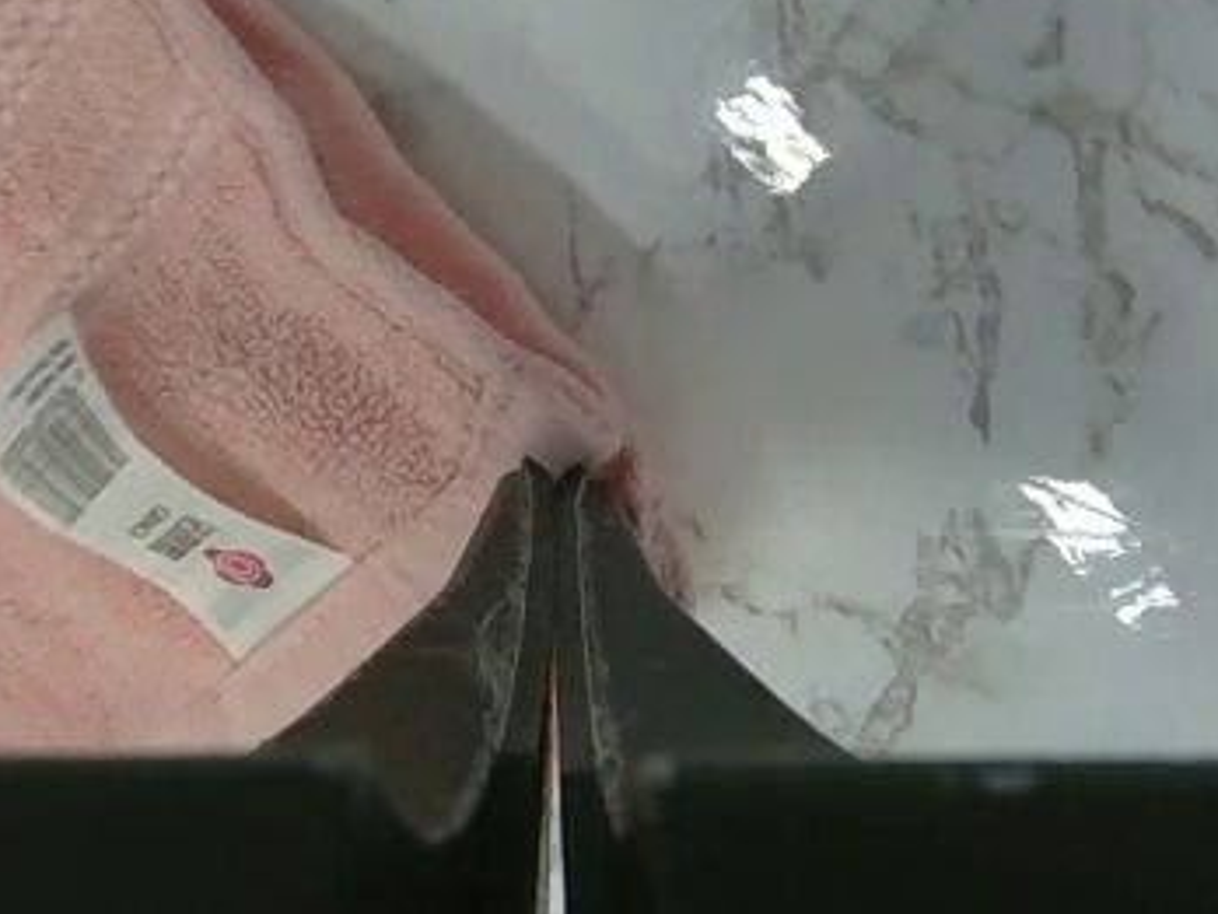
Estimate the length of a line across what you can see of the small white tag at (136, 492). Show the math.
Real size ≈ 5.1 cm
Endpoints: (0, 373), (285, 622)
Size in pixels = √((285 - 0)² + (622 - 373)²) = 378 px
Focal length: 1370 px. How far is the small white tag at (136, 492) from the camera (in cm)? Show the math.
Depth = focal length · real size / size in pixels = 1370 · 5.1 / 378 = 18.5 cm
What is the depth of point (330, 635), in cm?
18.4
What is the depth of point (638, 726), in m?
0.08
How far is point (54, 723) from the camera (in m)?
0.22
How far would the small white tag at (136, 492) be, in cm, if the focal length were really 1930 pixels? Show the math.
Depth = focal length · real size / size in pixels = 1930 · 5.1 / 378 = 26.0 cm
